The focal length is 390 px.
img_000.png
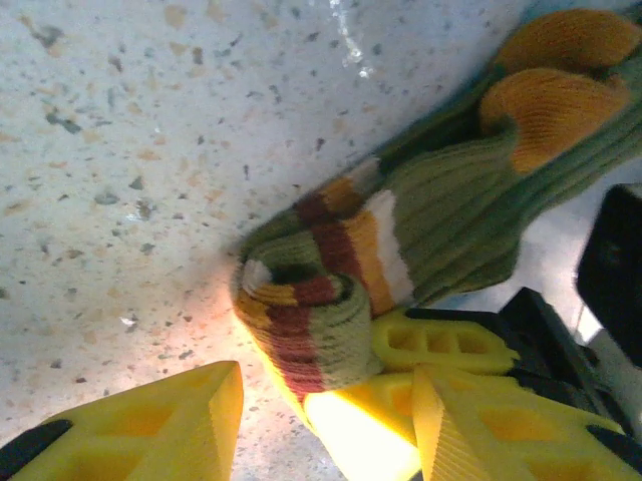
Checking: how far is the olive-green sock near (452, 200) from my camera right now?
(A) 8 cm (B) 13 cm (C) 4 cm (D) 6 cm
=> B
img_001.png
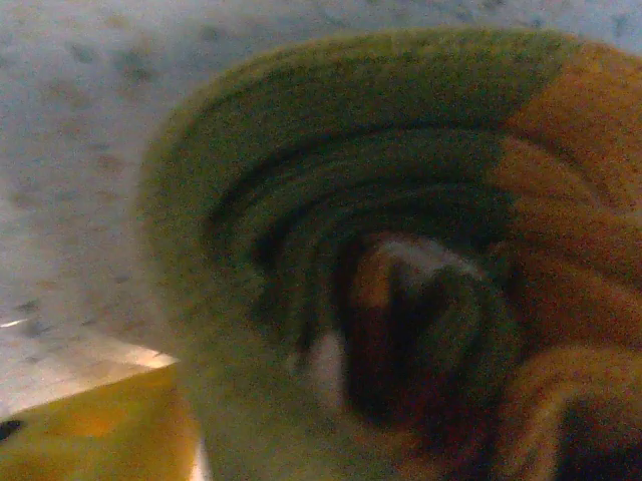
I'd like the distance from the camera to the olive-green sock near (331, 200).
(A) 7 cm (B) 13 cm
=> A
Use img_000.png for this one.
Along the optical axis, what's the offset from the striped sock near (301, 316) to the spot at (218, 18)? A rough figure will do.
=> -3 cm
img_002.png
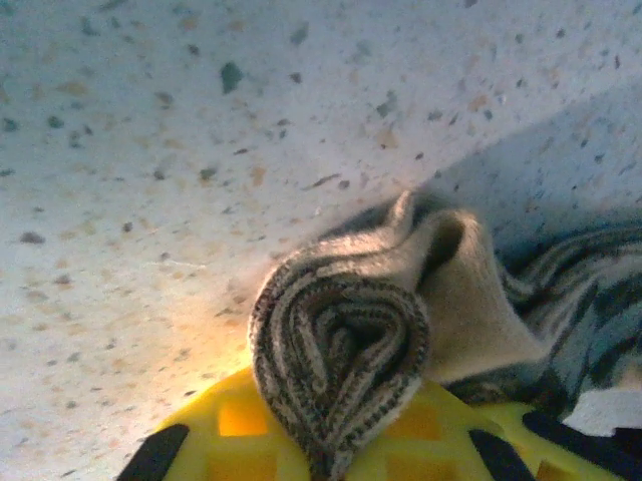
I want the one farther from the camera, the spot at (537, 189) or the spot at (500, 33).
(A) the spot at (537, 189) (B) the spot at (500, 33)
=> A
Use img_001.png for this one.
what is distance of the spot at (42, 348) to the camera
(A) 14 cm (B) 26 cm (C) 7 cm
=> C
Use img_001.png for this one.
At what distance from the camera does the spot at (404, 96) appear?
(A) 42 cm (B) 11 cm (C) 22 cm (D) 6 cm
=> D
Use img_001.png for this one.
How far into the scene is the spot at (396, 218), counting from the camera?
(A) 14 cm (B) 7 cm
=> B
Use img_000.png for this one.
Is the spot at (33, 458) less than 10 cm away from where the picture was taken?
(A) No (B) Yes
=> B
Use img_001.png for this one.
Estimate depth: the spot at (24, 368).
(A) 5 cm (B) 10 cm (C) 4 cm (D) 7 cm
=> D
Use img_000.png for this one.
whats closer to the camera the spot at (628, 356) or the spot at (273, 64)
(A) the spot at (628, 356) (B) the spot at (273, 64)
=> B
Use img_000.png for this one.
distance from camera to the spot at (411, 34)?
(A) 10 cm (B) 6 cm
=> A
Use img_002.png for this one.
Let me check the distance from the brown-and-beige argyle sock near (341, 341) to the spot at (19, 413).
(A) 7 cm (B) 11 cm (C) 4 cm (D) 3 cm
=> A
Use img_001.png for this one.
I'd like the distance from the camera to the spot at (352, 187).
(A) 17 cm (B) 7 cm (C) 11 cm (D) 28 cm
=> B
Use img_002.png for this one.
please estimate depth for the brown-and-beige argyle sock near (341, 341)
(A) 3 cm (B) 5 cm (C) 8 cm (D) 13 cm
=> C
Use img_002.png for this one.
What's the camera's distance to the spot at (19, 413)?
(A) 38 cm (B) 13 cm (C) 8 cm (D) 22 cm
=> C
